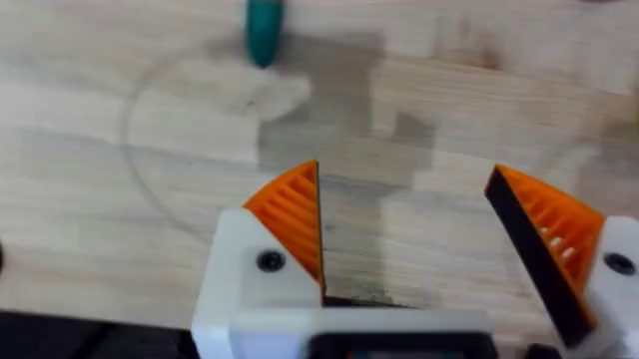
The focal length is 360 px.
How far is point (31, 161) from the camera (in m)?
0.378
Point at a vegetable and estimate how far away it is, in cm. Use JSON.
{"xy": [266, 29], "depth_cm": 34.1}
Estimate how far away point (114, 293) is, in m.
0.407
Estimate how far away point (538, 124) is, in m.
0.403
